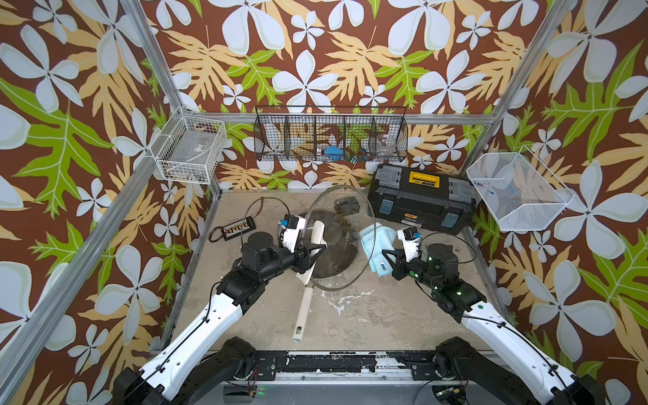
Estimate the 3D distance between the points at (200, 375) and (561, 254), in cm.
96.8
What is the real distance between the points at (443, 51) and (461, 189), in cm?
49.6
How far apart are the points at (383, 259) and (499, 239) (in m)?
0.447
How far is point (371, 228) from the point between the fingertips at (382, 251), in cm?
7.8
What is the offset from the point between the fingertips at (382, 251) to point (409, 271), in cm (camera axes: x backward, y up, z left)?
10.0, -4.1, -5.2
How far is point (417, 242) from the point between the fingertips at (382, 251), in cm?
13.5
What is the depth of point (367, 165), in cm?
115.3
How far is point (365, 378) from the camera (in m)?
0.747
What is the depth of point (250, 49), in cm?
78.7
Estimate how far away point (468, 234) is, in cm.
113.6
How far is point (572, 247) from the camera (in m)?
0.658
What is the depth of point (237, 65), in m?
0.822
